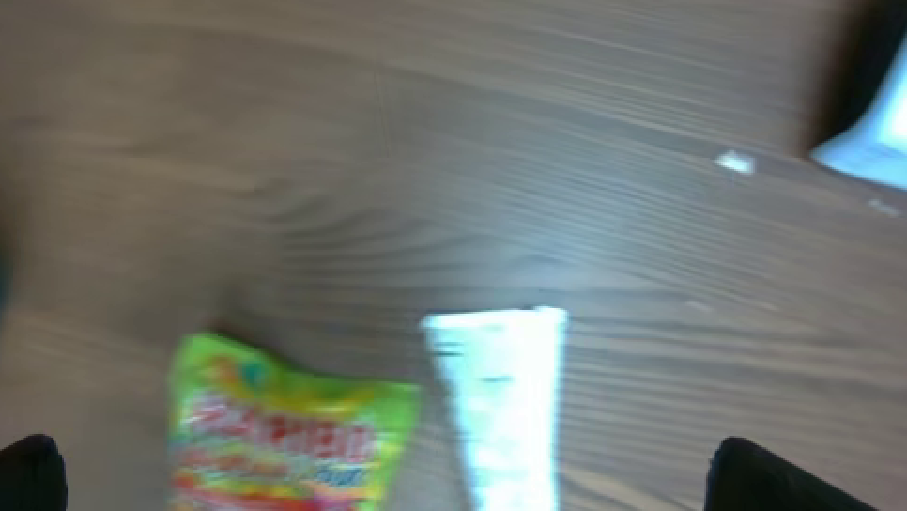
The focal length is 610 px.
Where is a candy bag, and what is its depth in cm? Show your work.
Pixel: (288, 436)
Opposite edges: (174, 463), (395, 467)
Size in pixels = sqrt((395 - 174)**2 + (467 - 463)**2) = 221 px
True size ~ 12.8 cm
Distance from the camera = focal length * true size / size in pixels = 610 * 12.8 / 221 = 35.3 cm
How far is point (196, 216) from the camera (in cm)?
38.6
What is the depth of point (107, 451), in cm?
38.7
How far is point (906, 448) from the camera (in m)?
0.358
